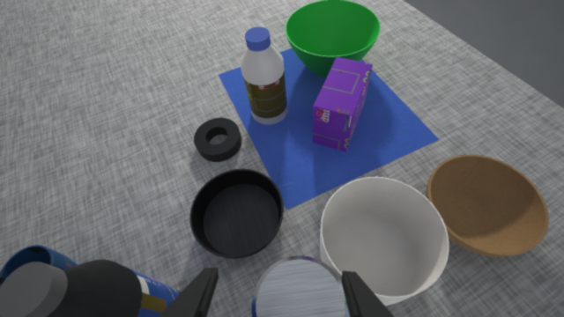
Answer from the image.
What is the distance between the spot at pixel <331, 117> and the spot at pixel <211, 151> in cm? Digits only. 17.1
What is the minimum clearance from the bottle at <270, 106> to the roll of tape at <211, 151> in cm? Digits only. 3.2
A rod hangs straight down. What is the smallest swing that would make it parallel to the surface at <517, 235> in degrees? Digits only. 39
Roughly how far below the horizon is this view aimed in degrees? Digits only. 57
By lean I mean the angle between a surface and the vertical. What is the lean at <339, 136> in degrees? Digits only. 0
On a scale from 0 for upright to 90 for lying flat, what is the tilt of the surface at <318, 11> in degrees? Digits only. 20
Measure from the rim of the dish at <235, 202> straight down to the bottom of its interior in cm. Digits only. 2.6
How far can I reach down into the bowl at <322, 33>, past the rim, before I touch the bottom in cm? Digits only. 7.0
